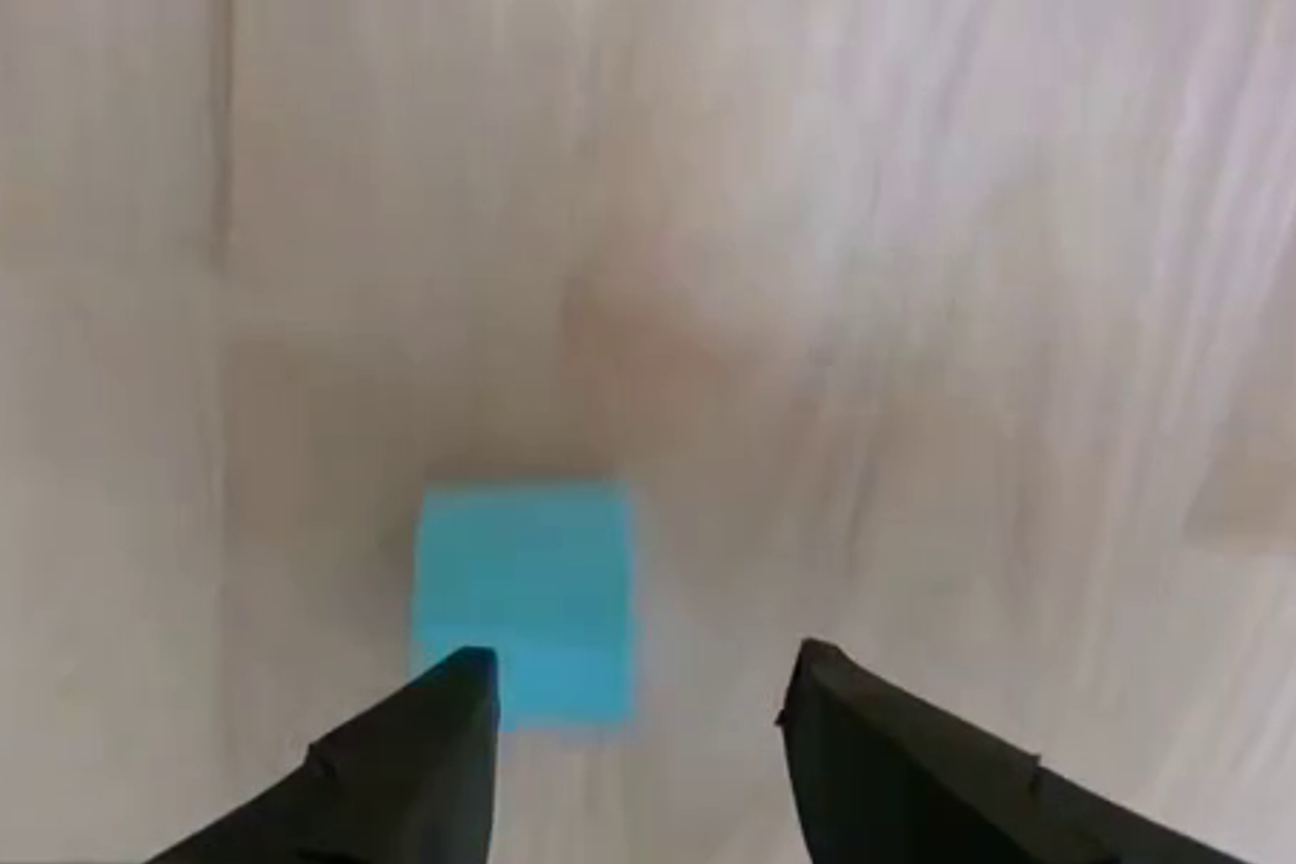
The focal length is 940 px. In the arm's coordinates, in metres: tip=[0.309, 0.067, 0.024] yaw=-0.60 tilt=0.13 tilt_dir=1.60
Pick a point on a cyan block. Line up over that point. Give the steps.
Cyan block: at (524, 599)
Spot straight below the gripper: (655, 592)
Offset right in the picture ≈ -0.017 m
Offset up in the picture ≈ 0.005 m
Picture right, in the arm's axes = (cos(yaw), sin(yaw)) = (cos(-0.60), sin(-0.60)) = (0.825, -0.565)
Picture up, in the arm's axes = (-sin(yaw), cos(yaw)) = (0.565, 0.825)
Move = offset right · picture right + offset up · picture up = -0.017 · (0.825, -0.565) + 0.005 · (0.565, 0.825) = (-0.011, 0.014) m
New position = tip + move = (0.309, 0.067) + (-0.011, 0.014) = (0.298, 0.081) m
Distance to move = √((-0.011)² + 0.014²) = 0.018 m
Lined up before the move (within 0.02 m)? 0.018 < 0.02, so yes
